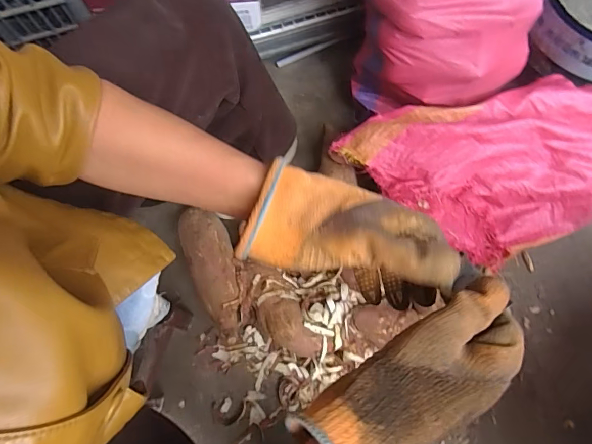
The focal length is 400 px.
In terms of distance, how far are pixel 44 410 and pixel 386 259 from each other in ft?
0.67

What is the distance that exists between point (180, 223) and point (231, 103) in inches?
14.19

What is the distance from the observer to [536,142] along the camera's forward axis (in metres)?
0.73

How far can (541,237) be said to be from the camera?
2.651 feet

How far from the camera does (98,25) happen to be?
0.40 m

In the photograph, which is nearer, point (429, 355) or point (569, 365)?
point (429, 355)

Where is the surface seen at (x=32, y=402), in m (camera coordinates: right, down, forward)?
(-0.109, 0.075, 0.184)

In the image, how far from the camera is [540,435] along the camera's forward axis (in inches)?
28.03

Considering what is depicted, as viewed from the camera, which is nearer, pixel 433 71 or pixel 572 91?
pixel 433 71

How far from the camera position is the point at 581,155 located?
0.74 metres

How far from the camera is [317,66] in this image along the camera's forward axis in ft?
3.32

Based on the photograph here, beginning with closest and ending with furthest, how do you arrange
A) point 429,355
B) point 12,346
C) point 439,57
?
point 12,346, point 429,355, point 439,57

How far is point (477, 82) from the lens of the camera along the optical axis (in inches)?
28.14

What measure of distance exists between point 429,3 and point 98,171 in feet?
1.73

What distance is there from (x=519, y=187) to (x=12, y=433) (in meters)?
0.83

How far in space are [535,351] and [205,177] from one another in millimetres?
748

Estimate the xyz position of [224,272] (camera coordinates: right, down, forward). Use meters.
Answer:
(-0.127, 0.088, 0.746)

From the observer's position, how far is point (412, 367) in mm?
270

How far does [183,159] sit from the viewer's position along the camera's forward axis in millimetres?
322

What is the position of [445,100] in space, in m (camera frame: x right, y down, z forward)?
(0.295, -0.241, 0.759)

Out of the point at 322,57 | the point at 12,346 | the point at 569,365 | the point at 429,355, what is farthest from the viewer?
the point at 322,57

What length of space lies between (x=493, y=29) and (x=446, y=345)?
569 mm

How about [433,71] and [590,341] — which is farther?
[590,341]
